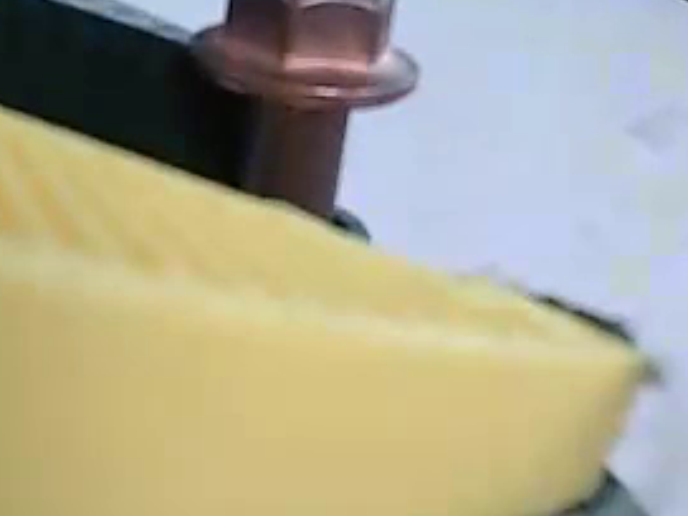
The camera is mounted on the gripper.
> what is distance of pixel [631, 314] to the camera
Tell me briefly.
Maybe 31.3 cm.
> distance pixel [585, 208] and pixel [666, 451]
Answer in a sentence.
They're about 8.5 cm apart.
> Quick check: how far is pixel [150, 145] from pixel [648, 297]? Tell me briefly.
Around 24.5 cm.
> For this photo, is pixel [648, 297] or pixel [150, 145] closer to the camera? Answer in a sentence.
It looks like pixel [150, 145] is nearer.
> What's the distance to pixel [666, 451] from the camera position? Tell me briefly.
Roughly 28.2 cm from the viewpoint.
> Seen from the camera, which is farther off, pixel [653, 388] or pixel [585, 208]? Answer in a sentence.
The farther one is pixel [585, 208].
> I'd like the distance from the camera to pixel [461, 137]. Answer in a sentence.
The depth is 35.1 cm.
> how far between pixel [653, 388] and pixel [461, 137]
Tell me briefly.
9.8 cm
